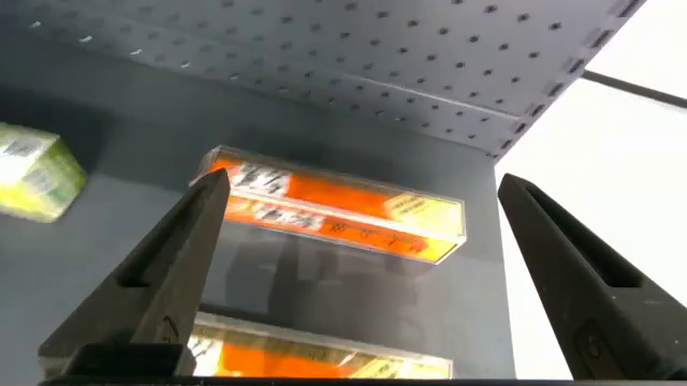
<question>In this image, which is closer: the spot at pixel (419,146) or the spot at pixel (559,281)? Use a full sentence.</question>
<answer>In the comparison between the spot at pixel (419,146) and the spot at pixel (559,281), the closer to the camera is the spot at pixel (559,281).</answer>
<question>Find the distance between the spot at pixel (272,306) and the camera. Use a full sentence.</question>
<answer>The range from the camera to the spot at pixel (272,306) is 25.5cm.</answer>
<question>Compute the depth difference, the spot at pixel (429,53) minus the spot at pixel (269,181). Use a full sentence.</question>
<answer>Relative to the spot at pixel (269,181), the spot at pixel (429,53) is further back by 4.7cm.</answer>
<question>Where along the depth axis is the spot at pixel (371,161), counting from the camera? Use a full sentence.</question>
<answer>The camera is separated from the spot at pixel (371,161) by 33.7cm.</answer>
